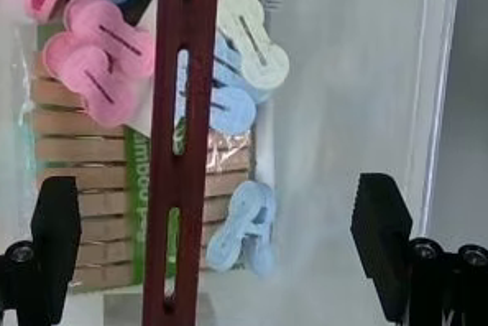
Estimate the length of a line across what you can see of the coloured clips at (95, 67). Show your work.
True span ≈ 4.5 cm
Opposite edges: (75, 93), (129, 25)
Span in pixels = √((129 - 75)² + (93 - 25)²) = 87 px
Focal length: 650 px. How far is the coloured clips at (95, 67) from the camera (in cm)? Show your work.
Depth = focal length · true span / span in pixels = 650 · 4.5 / 87 = 33.6 cm
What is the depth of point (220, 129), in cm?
35.0
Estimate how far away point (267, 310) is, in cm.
38.9
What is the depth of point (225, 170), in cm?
38.2
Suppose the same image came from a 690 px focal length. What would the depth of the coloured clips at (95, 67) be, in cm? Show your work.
Depth = focal length · true span / span in pixels = 690 · 4.5 / 87 = 35.7 cm
